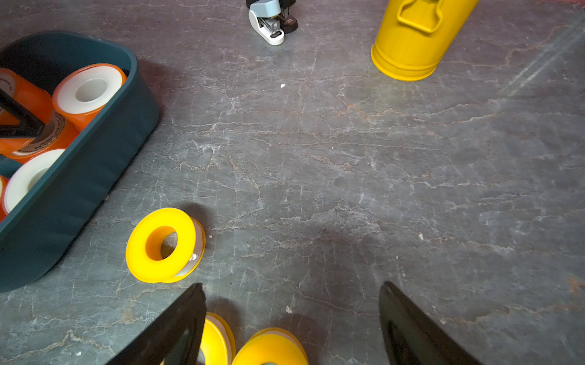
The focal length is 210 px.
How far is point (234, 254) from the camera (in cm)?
19.4
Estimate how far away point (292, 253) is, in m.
0.194
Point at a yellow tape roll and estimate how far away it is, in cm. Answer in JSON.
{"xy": [153, 269], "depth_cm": 16.7}
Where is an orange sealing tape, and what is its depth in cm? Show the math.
Location: (82, 94)
Opposite edges: (63, 115), (109, 64)
Size in pixels = √((109 − 63)² + (115 − 64)²) = 69 px
Real size ≈ 6.8 cm
Depth = focal length × real size / size in pixels = 210 × 6.8 / 69 = 20.7 cm
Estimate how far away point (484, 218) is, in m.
0.204
